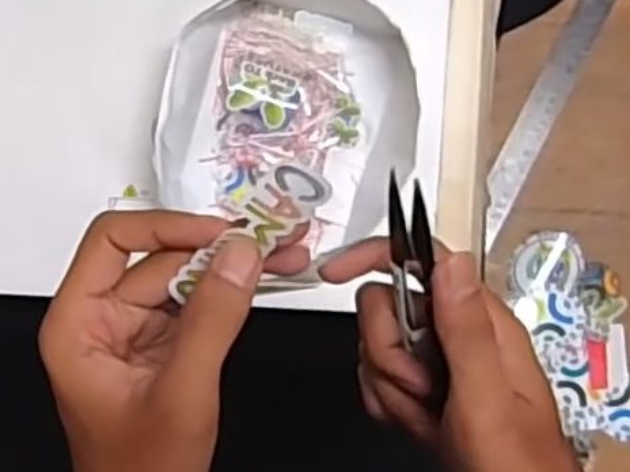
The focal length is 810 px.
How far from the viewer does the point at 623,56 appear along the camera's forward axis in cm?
79.4

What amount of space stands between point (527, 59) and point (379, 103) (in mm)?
244

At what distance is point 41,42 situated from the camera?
0.580 meters

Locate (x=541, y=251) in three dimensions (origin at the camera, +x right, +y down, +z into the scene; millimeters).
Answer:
(182, 17, 754)

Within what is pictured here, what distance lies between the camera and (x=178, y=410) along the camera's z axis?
10.86 inches

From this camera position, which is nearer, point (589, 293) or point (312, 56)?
point (312, 56)

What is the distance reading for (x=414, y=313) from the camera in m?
0.371

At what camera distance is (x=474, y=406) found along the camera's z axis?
0.336m

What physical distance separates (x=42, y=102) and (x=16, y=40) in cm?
5.0

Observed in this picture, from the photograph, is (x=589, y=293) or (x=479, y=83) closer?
(x=479, y=83)

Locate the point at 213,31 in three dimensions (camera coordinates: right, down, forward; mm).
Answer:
(-73, -139, 571)

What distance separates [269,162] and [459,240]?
0.139 metres

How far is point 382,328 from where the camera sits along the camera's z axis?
375mm

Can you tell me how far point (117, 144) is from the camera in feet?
1.884

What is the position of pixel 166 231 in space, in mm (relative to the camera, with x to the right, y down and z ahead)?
(-54, -2, 291)

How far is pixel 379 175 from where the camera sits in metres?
0.573

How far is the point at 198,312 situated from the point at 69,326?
0.052 metres

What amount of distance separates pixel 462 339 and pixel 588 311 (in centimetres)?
44.5

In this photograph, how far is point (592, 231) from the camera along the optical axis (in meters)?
0.772

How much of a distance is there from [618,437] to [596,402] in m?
0.034
